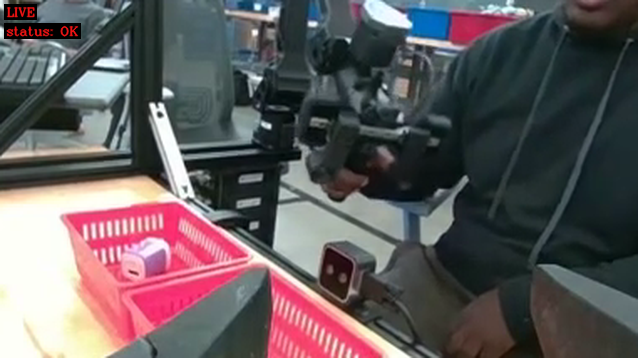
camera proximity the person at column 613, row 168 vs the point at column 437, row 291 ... The person at column 613, row 168
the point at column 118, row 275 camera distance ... 51.0 centimeters
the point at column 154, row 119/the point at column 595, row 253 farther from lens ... The point at column 154, row 119
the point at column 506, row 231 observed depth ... 62.9 centimeters
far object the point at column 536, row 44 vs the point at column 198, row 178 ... The point at column 198, row 178
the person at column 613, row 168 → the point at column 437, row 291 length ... 27.5 centimeters
